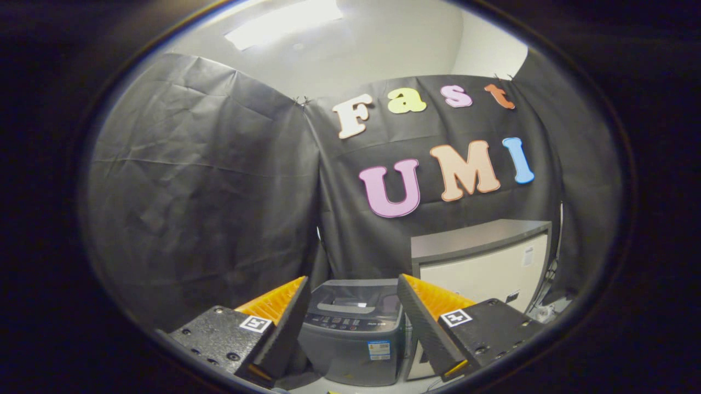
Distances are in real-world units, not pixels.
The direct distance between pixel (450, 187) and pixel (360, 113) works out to 65.5 centimetres.
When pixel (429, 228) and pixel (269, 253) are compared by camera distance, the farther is pixel (429, 228).
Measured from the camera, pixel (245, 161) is 58.0 centimetres away.
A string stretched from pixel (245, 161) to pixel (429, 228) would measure 82.5 centimetres.
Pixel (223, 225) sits 44.6 centimetres from the camera.
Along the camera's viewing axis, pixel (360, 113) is 88.3 centimetres out.
